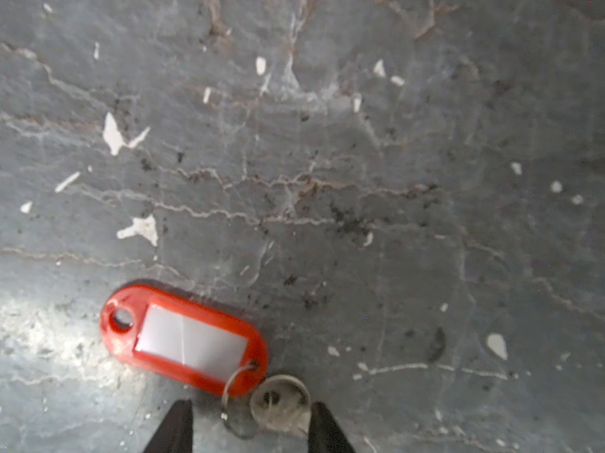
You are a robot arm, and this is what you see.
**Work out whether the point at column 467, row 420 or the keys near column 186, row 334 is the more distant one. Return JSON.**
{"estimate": "point at column 467, row 420"}

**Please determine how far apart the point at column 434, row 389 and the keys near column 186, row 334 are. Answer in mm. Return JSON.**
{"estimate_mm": 78}

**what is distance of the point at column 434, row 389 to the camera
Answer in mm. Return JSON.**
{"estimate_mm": 114}

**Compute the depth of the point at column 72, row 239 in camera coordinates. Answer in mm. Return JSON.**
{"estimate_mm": 85}

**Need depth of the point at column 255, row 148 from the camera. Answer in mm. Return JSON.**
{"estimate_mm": 91}

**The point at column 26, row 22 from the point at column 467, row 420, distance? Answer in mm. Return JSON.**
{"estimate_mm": 165}

